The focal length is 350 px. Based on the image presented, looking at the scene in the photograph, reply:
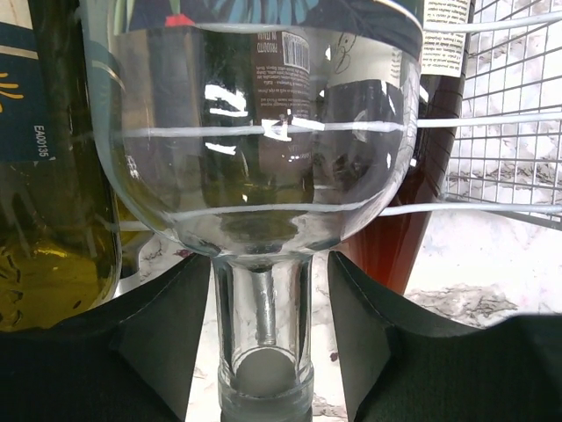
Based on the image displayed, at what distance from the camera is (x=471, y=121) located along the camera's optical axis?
0.528 ft

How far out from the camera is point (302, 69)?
69 millimetres

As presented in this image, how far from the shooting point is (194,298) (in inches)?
4.80

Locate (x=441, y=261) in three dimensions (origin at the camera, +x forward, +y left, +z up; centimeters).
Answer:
(28.9, -13.3, -3.9)

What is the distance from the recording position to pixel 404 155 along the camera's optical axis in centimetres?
9.1

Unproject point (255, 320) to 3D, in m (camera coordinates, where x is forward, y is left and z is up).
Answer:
(0.114, 0.009, -0.035)

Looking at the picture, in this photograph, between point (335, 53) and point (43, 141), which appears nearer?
point (335, 53)

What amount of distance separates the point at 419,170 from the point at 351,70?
5.57 inches

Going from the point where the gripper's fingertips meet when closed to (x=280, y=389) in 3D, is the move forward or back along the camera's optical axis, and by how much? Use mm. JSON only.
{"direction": "back", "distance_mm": 33}

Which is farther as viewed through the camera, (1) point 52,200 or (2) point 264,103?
(1) point 52,200

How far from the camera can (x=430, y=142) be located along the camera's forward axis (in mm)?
190

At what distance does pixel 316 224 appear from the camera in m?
0.09

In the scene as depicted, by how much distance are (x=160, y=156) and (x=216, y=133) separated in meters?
0.01

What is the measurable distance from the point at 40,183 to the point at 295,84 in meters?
0.07

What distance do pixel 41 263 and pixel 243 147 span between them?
0.07 metres

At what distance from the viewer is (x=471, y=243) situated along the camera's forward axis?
0.949 ft

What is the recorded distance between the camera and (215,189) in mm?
80

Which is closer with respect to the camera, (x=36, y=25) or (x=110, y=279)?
(x=36, y=25)

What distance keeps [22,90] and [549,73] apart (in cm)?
34.3

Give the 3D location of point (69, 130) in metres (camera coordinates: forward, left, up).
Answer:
(0.095, 0.060, 0.024)

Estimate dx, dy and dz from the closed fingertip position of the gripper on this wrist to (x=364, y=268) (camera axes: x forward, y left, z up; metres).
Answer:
(0.082, -0.061, -0.017)

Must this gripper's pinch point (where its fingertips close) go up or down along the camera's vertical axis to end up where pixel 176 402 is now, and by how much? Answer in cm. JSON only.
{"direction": "down", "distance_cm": 3.8}

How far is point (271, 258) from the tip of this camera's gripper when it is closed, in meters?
0.05

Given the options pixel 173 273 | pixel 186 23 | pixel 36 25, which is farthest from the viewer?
pixel 173 273

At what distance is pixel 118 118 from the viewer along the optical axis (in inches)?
3.06

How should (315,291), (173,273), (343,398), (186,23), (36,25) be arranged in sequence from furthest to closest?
(343,398) > (315,291) > (173,273) > (36,25) > (186,23)

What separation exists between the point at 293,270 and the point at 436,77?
5.40 inches
